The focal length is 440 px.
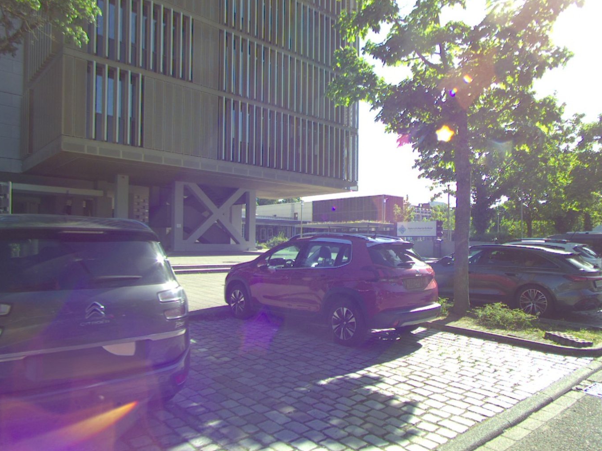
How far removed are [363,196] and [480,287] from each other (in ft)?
205

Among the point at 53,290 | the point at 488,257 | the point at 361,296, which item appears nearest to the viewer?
the point at 53,290

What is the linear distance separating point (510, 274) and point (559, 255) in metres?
0.96

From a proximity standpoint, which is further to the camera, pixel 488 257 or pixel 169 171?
pixel 169 171

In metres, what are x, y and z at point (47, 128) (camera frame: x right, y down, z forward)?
(-12.09, -4.48, 21.08)

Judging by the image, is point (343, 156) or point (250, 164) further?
point (343, 156)

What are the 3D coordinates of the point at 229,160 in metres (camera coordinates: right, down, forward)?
(-4.09, -3.51, 25.06)

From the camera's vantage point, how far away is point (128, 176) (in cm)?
2788

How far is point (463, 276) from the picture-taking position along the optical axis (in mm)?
8289

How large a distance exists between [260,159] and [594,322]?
811 inches

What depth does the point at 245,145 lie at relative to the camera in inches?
1019

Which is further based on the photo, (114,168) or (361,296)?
(114,168)

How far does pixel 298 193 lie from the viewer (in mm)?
36684

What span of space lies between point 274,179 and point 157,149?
856 centimetres

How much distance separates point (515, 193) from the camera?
28.8 metres

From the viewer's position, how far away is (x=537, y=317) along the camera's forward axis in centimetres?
785

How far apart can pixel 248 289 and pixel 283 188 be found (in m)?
26.0

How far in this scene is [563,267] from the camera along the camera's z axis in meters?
8.64

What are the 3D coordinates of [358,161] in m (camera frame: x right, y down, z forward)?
(4.27, -4.53, 32.70)

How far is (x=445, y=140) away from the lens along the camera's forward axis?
29.7 ft

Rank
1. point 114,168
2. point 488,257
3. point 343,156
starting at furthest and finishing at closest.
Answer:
point 343,156
point 114,168
point 488,257

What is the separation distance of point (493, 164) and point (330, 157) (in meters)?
10.7

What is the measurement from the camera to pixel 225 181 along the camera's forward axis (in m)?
29.7
